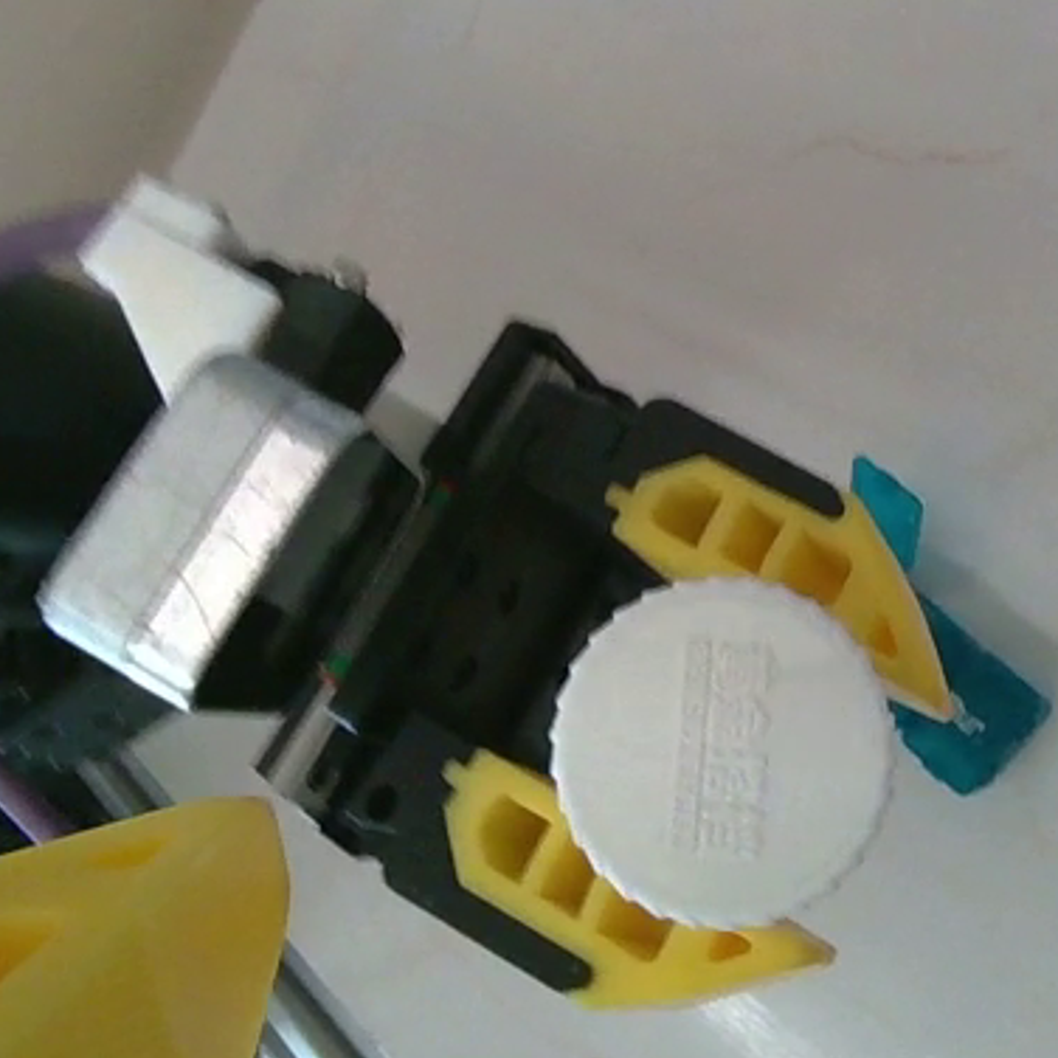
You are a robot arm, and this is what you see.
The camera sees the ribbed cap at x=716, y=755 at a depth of 13 centimeters.
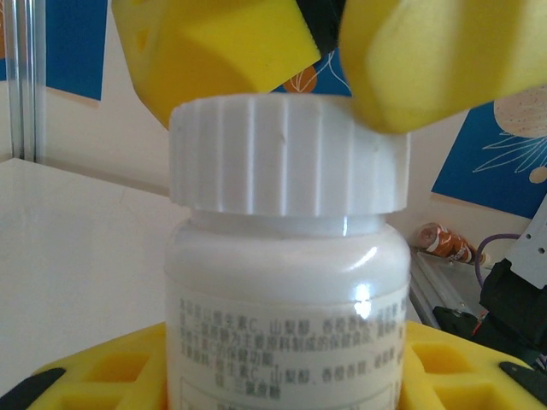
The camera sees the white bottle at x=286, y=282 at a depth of 5 centimeters.
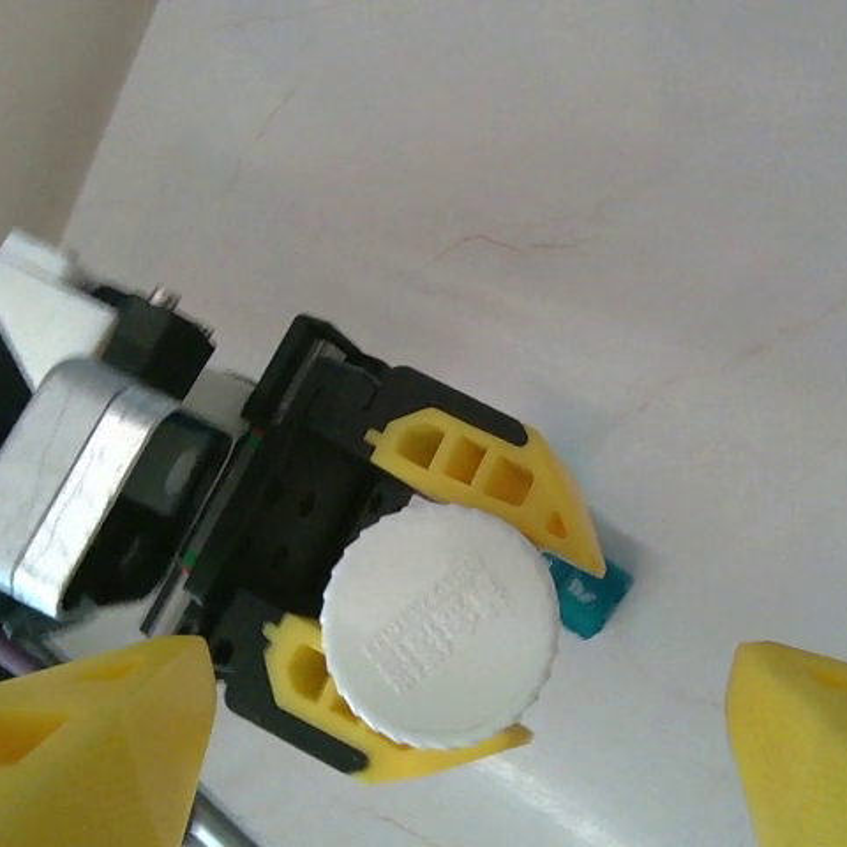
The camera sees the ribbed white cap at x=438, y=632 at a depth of 12 centimeters.
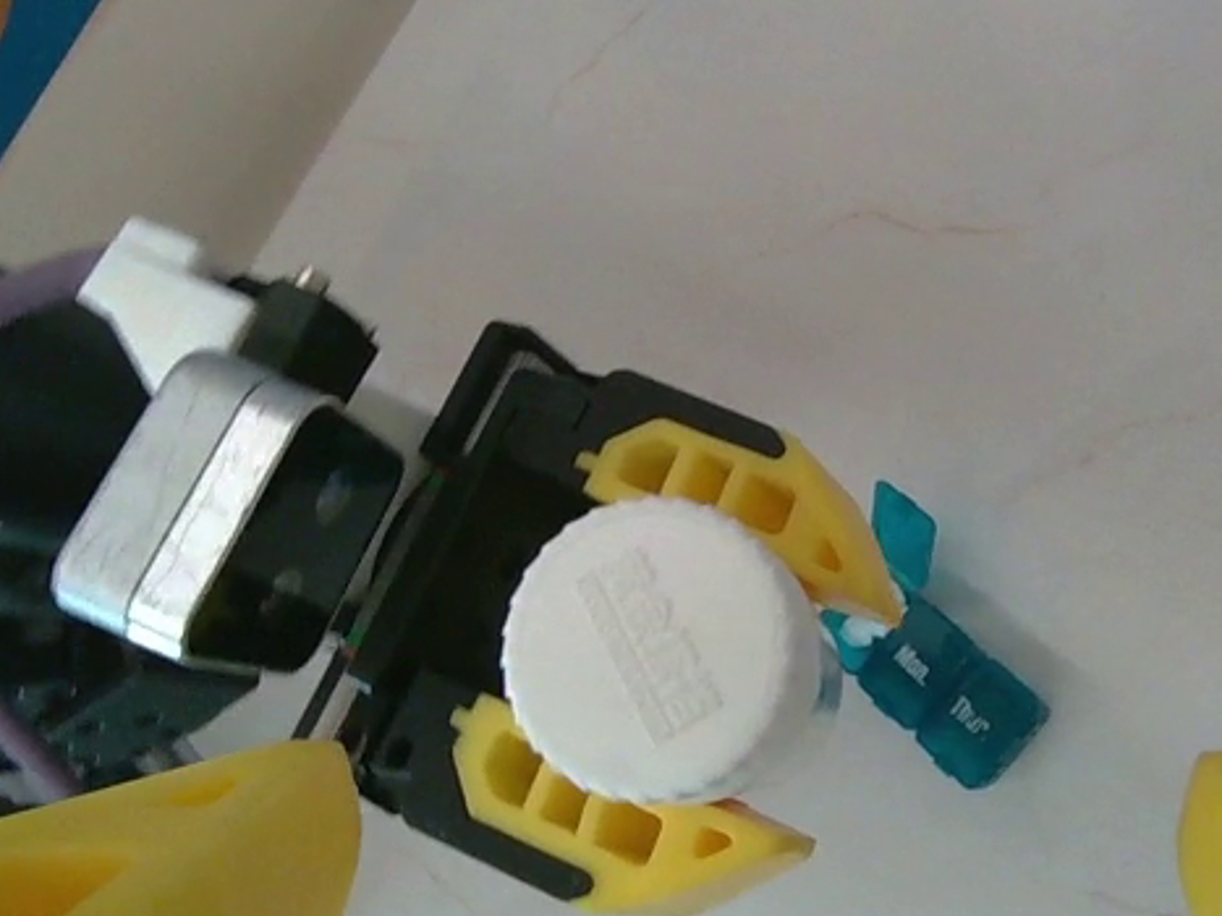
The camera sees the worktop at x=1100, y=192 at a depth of 42 centimeters.
